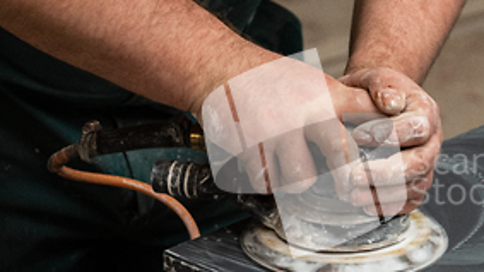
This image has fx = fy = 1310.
how big is the power sander lengthwise
0.291 m

i need the depth for the sander disc
0.978 m

Camera-to-power sander range?
1.025 m

